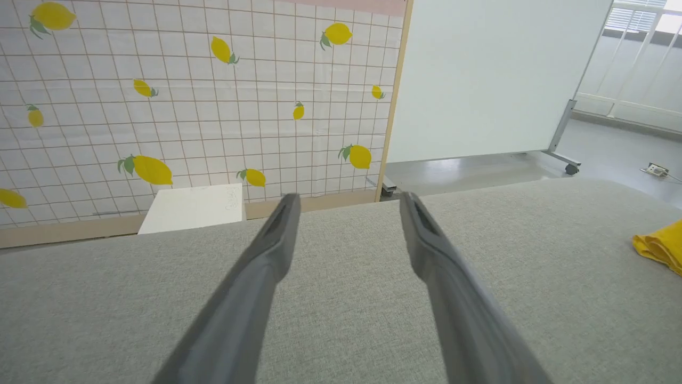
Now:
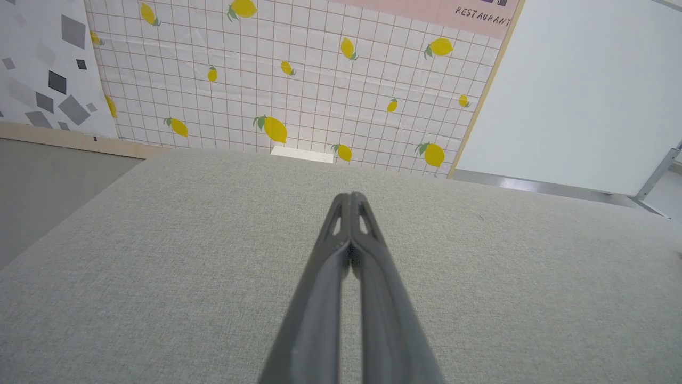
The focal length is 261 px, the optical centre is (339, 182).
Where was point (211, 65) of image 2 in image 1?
[30, 105]
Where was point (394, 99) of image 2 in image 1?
[299, 103]
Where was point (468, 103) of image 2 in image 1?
[382, 94]
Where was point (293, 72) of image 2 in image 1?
[154, 92]
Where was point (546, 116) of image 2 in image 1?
[458, 91]
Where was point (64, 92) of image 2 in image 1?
out of view
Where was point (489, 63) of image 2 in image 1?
[395, 46]
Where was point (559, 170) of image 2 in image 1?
[479, 142]
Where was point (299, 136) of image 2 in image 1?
[189, 172]
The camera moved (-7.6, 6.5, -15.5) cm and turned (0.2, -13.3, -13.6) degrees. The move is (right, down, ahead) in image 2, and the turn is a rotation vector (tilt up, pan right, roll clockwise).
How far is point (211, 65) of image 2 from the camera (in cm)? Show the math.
In image 1: (30, 105)
Lens distortion: too large to triangulate
Depth by eye ≈ 82.8 cm
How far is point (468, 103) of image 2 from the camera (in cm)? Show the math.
In image 1: (382, 94)
Lens distortion: small
Corrected for the turn = (382, 94) rotated by (-0.2, 13.3, 13.6) degrees = (469, 109)
Disparity in y = 109 - 103 = 6 px, too small to triangulate
Depth by eye ≈ 89.2 cm
